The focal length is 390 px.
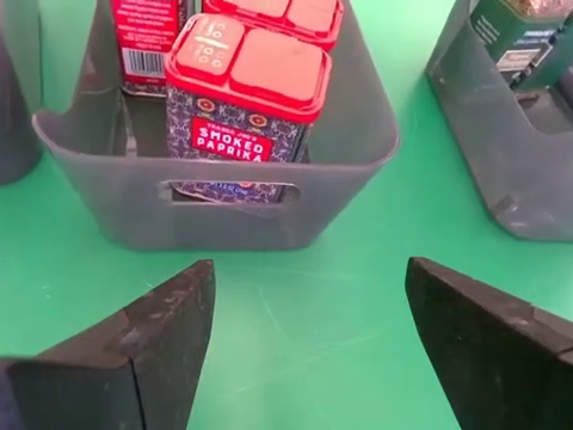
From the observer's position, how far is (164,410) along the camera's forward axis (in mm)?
70

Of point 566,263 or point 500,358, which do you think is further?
point 566,263

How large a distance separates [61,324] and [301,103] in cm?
15.3

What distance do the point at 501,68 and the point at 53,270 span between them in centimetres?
33.0

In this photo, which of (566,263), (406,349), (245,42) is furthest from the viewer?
(566,263)

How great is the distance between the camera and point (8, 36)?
0.549ft

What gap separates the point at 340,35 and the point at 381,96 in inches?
2.44

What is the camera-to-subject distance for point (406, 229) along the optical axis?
0.860 ft

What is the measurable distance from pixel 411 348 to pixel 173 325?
178mm

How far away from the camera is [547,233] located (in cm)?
26.7

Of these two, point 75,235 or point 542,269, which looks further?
point 542,269

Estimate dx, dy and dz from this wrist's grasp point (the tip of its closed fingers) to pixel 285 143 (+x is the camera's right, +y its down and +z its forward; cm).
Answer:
(-0.6, -5.1, 6.6)

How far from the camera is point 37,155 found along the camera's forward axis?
22.1cm

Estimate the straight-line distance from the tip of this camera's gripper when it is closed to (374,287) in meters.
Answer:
0.134

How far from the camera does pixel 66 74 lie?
0.269 m

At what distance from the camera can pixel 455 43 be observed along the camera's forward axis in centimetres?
30.8

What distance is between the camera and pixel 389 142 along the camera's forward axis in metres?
0.170

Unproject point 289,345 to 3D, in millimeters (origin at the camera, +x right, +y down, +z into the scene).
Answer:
(1, 68, 202)

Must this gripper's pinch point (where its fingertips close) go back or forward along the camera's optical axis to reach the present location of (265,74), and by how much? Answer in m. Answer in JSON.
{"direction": "forward", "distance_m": 0.052}

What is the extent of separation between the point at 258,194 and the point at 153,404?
11.7 cm

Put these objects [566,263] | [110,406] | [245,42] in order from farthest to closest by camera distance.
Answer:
[566,263], [245,42], [110,406]

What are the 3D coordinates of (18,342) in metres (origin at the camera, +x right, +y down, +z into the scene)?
(-0.125, 0.059, 0.174)

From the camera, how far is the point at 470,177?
0.993ft

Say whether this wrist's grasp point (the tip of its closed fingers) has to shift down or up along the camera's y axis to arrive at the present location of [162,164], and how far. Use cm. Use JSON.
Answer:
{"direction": "up", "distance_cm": 3.7}

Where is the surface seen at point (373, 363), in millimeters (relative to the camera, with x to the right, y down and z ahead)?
(46, 79, 207)

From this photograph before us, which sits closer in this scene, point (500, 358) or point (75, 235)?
point (500, 358)

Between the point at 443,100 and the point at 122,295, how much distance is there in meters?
0.287
